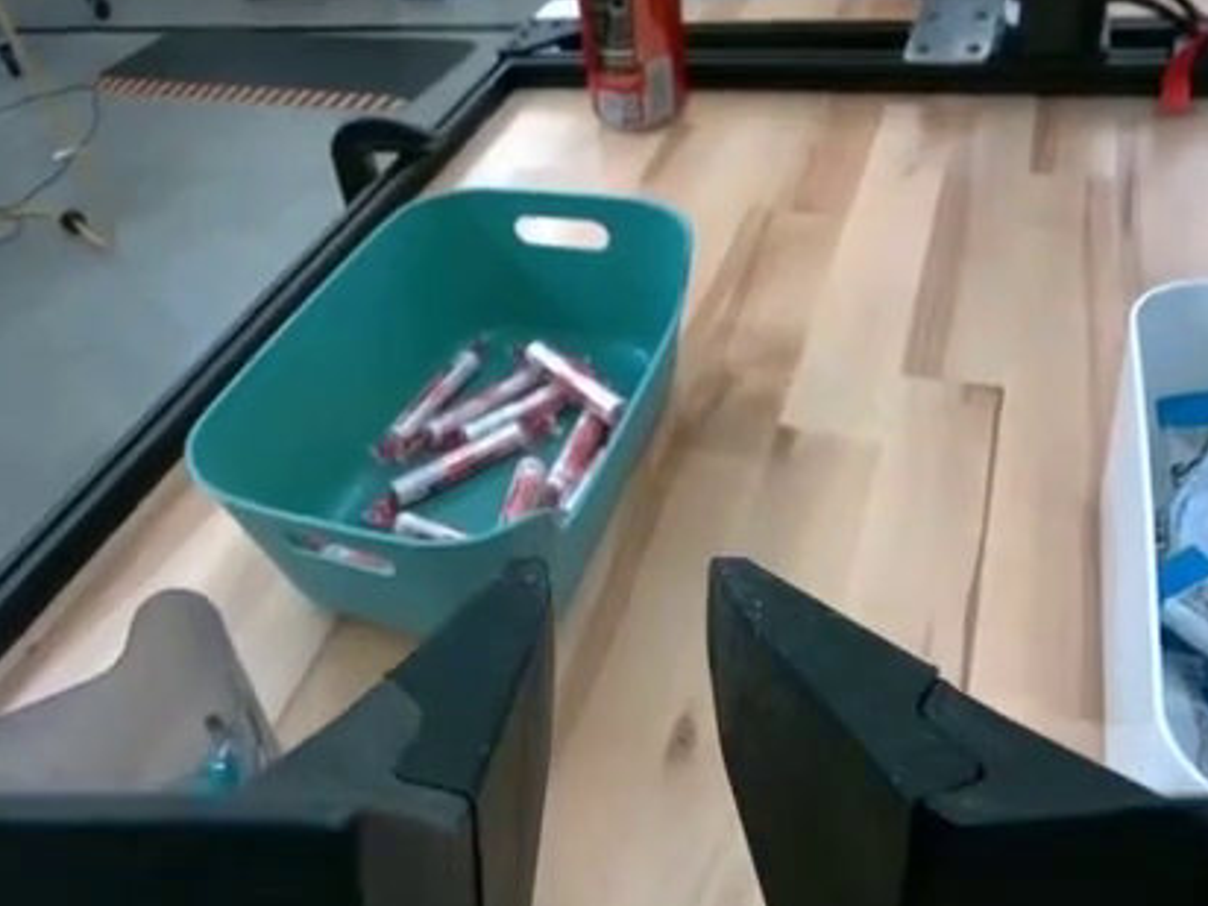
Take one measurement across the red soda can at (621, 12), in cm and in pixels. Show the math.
Real span ≈ 6.4 cm
Edges: (580, 16), (682, 8)
Apparent span = sqrt((682 - 580)^2 + (16 - 8)^2) = 102 px
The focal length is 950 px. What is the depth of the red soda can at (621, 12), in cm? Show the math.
Distance from the camera = focal length * real span / apparent span = 950 * 6.4 / 102 = 59.6 cm
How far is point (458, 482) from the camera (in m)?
0.41
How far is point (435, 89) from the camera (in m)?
3.01
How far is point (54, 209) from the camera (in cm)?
282.0
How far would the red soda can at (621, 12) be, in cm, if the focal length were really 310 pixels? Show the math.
Distance from the camera = focal length * real span / apparent span = 310 * 6.4 / 102 = 19.5 cm
